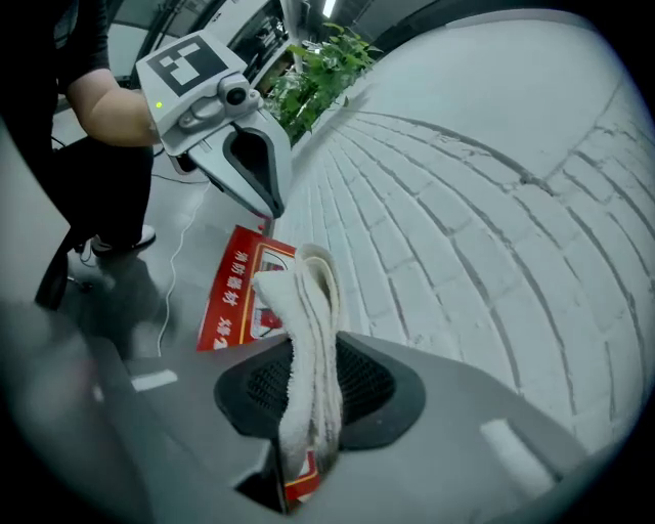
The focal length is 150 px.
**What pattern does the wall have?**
White brick pattern

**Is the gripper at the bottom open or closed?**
The gripper is closed on a white cloth.

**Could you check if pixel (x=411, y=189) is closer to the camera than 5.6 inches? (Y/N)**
N.

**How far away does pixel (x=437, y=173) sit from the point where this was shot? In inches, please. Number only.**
10.4

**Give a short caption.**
Gripper holding a folded white cloth near a brick wall

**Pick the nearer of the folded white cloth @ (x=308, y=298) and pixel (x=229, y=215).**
folded white cloth @ (x=308, y=298)

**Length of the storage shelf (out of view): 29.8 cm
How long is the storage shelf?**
The storage shelf is 29.8 cm long.

